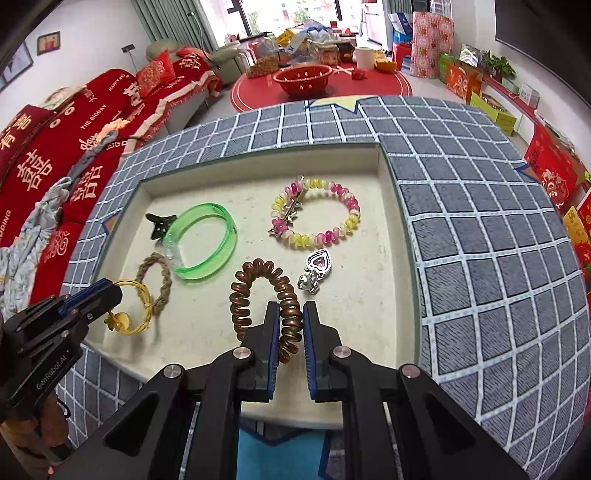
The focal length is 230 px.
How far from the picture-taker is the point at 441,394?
0.154ft

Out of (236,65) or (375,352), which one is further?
(236,65)

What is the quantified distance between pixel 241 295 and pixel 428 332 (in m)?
0.126

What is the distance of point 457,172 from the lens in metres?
0.186

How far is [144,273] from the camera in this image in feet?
0.664

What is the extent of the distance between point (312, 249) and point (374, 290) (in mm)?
57

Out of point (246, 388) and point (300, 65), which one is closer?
point (246, 388)

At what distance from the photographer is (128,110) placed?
121.9 cm

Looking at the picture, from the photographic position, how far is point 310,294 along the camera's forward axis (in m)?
0.159

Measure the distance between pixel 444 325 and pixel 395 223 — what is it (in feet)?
0.274

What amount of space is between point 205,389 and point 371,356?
0.112 m

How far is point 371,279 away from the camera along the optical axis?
155 millimetres

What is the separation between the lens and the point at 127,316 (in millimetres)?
150

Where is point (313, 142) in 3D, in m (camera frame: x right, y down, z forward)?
(0.028, -0.132, 0.249)

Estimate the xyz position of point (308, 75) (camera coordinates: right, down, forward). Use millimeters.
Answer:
(63, -587, 583)

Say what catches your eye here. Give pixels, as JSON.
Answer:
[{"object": "brown spiral hair tie", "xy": [259, 292]}]

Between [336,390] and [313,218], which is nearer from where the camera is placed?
[336,390]

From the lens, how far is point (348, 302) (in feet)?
0.494
